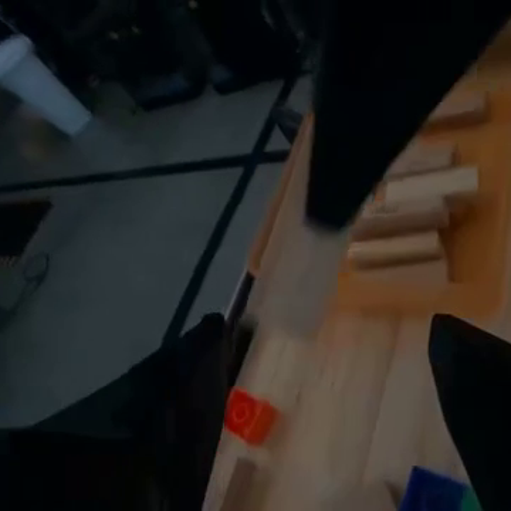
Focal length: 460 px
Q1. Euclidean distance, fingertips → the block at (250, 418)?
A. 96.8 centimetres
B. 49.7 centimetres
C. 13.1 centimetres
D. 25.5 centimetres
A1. D. 25.5 centimetres

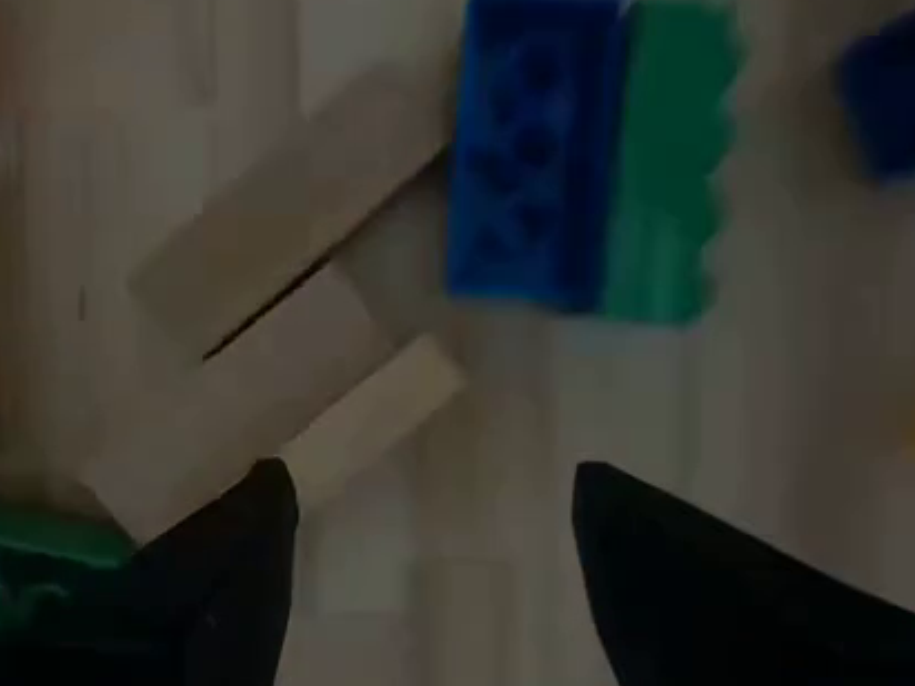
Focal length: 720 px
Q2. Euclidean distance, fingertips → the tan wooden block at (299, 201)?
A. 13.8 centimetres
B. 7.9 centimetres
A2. B. 7.9 centimetres

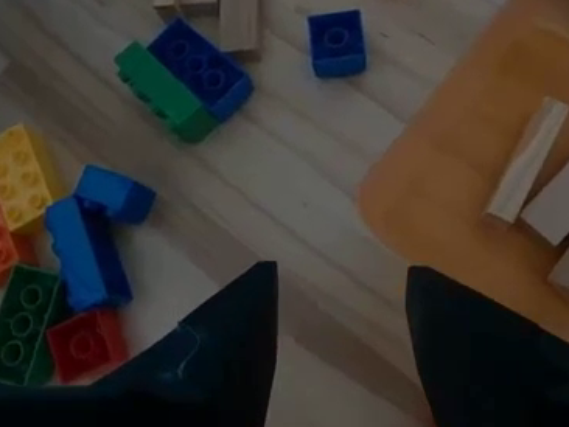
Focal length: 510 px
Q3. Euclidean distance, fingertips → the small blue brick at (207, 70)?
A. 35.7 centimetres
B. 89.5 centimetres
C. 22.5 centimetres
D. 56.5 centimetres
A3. C. 22.5 centimetres

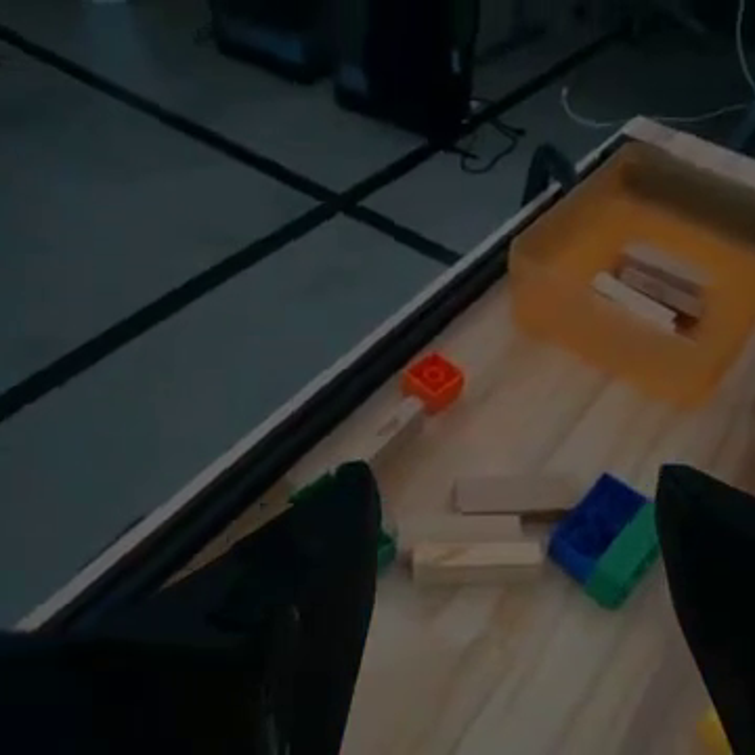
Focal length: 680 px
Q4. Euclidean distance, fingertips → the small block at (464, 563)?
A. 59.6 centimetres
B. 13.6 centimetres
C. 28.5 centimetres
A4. C. 28.5 centimetres

